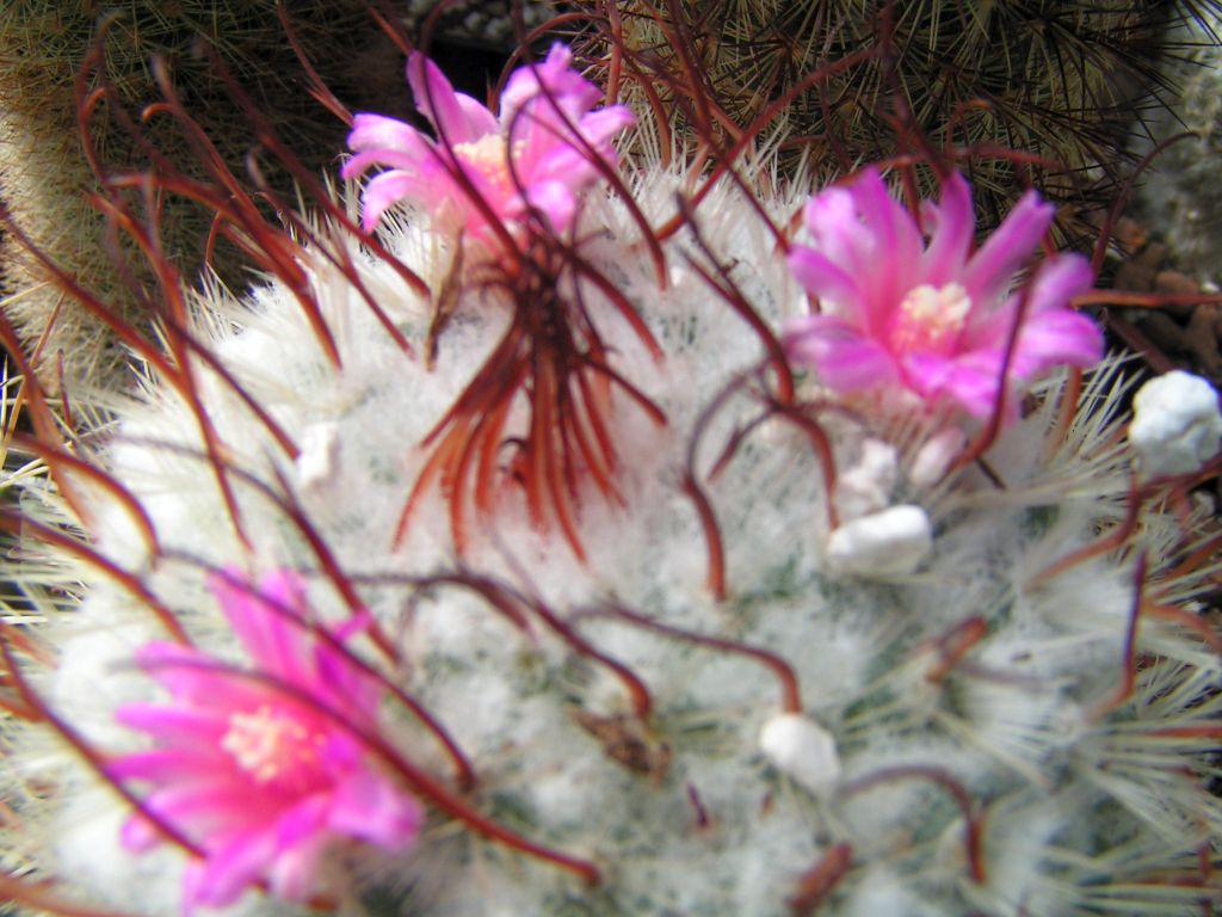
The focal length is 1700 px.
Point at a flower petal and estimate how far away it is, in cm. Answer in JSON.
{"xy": [1006, 251], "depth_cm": 9.4}
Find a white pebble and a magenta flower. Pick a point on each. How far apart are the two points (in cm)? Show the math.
White pebble: pixel (881, 542), depth ≈ 8.8 cm
Magenta flower: pixel (933, 297), depth ≈ 9.3 cm
Gap in the image plane ≈ 1.4 cm
Depth gap = 9.3 - 8.8 = 0.5 cm
Straight-line distance = √(gap in the image plane² + depth gap²) = √(1.4² + 0.5²) = 1.5 cm
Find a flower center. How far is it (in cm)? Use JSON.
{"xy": [273, 748], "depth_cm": 8.1}
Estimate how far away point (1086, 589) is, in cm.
9.5
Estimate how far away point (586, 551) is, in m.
0.091
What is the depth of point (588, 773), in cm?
8.6
